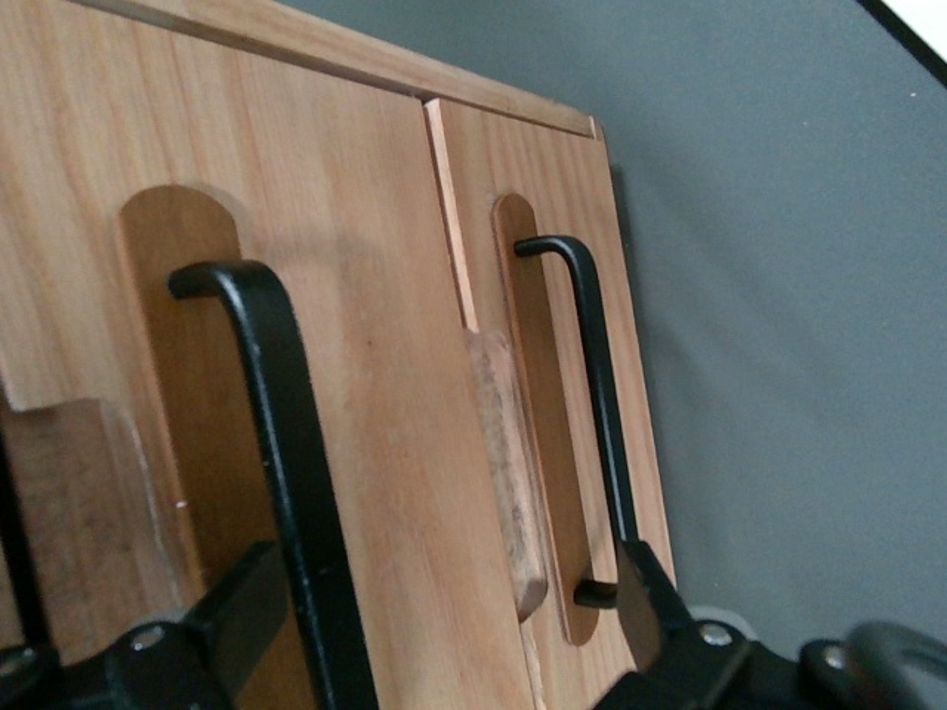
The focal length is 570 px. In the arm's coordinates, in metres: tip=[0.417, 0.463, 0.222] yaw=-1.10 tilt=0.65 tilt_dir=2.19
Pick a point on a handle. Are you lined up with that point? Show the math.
Handle: at (289, 490)
Going straight down, the gripper lands at: (611, 437)
Error right in the picture ≈ -0.001 m
Error up in the picture ≈ 0.035 m (as if seen from straight overhead; perspective puts the point's pixel below the landing spot)
Picture right, in the arm's axes = (cos(yaw), sin(yaw)) = (cos(-1.10), sin(-1.10)) = (0.454, -0.891)
Picture up, in the arm's axes = (-sin(yaw), cos(yaw)) = (0.891, 0.454)
Move = error right · picture right + error up · picture up = -0.001 · (0.454, -0.891) + 0.035 · (0.891, 0.454) = (0.031, 0.017) m
Goal = tip + move = (0.417, 0.463) + (0.031, 0.017) = (0.448, 0.480) m
Distance to move = √(0.031² + 0.017²) = 0.035 m
Lined up (within 0.02 m)? 0.035 ≥ 0.02, so no
